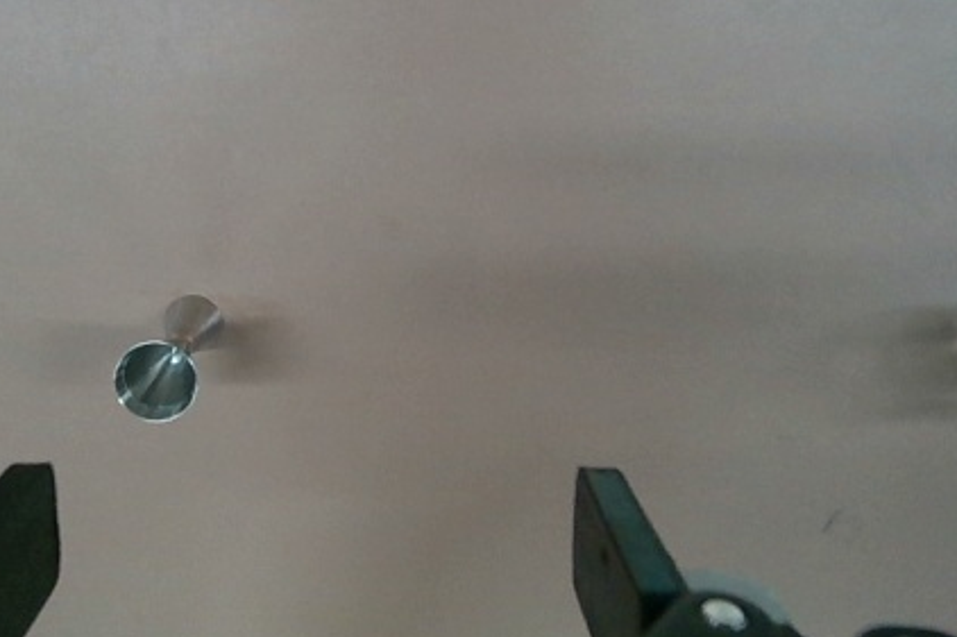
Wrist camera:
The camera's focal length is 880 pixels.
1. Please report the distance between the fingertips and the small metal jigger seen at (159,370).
About 0.363 meters straight-line.
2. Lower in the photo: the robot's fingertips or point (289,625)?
Point (289,625) is lower in the photo.
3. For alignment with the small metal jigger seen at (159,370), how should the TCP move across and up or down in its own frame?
The gripper should go 0.112 meters to the left and 0.073 meters down.
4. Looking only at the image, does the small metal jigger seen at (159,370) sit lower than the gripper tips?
No.
